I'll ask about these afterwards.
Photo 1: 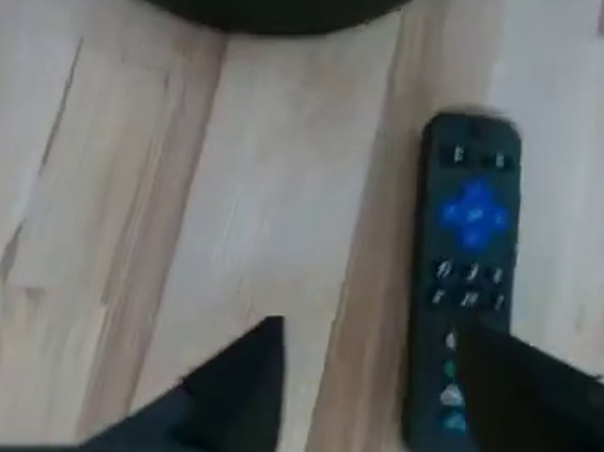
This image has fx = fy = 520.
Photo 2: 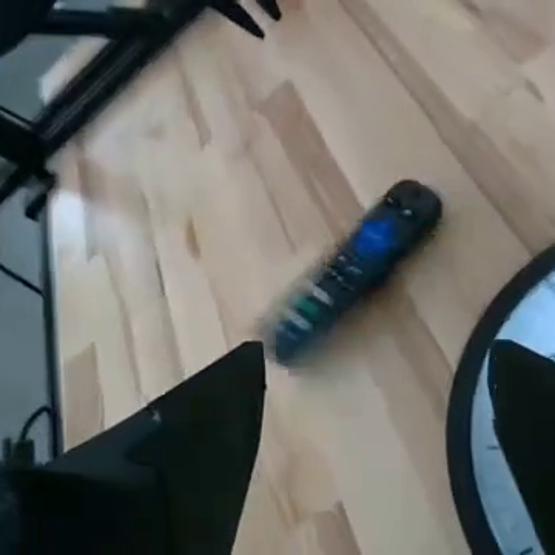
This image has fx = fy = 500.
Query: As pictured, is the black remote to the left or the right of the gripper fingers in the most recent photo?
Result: right
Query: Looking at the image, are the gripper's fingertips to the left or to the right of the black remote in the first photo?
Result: left
